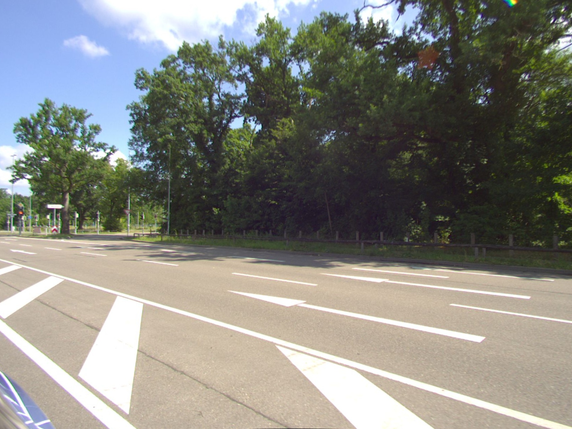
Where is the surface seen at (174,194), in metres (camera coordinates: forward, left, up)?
(41.74, 12.84, 2.28)

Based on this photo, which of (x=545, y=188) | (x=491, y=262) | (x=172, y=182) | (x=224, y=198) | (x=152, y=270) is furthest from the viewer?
(x=172, y=182)

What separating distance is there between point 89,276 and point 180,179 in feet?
91.5

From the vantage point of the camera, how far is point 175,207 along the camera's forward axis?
141 ft

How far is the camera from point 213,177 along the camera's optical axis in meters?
36.8

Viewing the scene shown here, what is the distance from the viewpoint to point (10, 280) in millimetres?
9905

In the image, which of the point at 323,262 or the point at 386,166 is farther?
the point at 386,166

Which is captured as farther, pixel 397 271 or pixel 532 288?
pixel 397 271

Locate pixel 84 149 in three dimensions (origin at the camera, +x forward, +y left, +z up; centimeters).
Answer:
(4958, 2746, 865)

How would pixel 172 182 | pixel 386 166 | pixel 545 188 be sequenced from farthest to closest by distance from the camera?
1. pixel 172 182
2. pixel 386 166
3. pixel 545 188

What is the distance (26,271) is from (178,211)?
3375cm

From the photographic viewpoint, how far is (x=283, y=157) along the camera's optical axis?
30903 millimetres

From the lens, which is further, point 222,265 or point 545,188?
point 545,188

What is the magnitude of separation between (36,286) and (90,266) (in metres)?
4.00

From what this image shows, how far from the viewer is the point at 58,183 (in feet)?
151

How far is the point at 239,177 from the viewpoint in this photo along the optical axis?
3470cm

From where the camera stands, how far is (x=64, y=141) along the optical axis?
160 ft

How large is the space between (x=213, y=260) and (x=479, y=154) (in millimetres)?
17065

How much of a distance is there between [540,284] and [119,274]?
11.0 metres

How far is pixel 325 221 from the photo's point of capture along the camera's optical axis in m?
29.1

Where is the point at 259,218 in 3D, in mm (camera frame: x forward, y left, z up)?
(29598, 2141, -320)

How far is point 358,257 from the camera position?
1557cm

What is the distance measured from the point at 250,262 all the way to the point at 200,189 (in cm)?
2487
